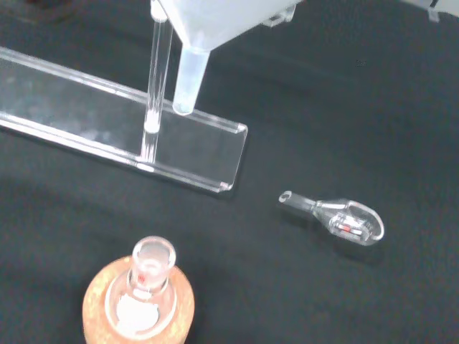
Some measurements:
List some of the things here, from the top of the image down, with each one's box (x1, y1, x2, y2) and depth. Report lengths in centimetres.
clear acrylic stand: [0, 8, 247, 193], 46.2 cm
clear pear-shaped flask: [279, 191, 384, 246], 43.1 cm
clear glass flask: [105, 236, 177, 340], 30.8 cm
cork ring stand: [82, 257, 194, 344], 30.0 cm

